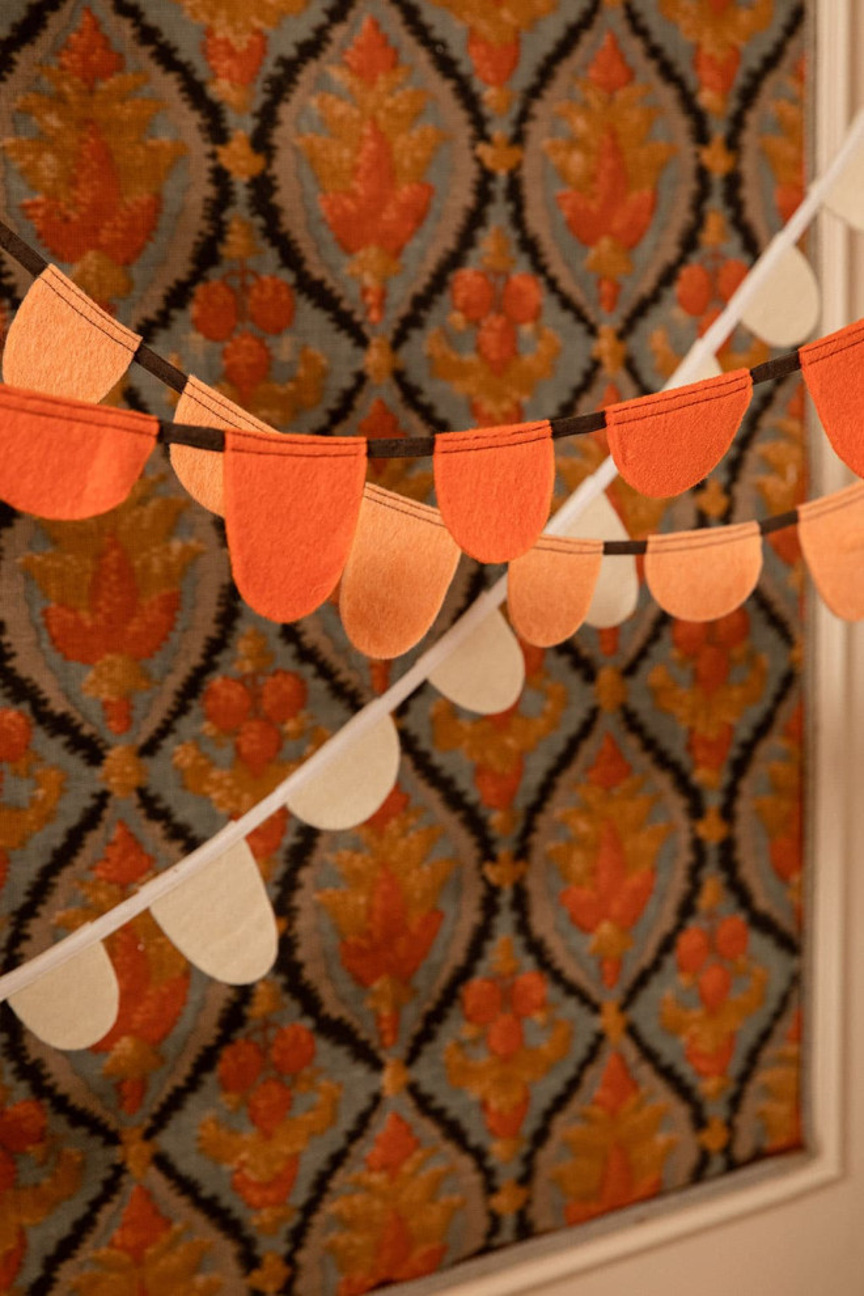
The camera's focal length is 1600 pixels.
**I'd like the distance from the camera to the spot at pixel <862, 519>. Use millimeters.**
I'd say 1026 millimeters.

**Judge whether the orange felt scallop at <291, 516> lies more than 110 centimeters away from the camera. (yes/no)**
no

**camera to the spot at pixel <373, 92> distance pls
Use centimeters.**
Its depth is about 119.3 centimeters.

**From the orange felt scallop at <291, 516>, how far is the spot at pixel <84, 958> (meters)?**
My estimate is 0.388 meters.

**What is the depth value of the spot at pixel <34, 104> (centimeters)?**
108.7 centimeters, roughly.

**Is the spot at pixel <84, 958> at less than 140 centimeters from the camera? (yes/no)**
yes

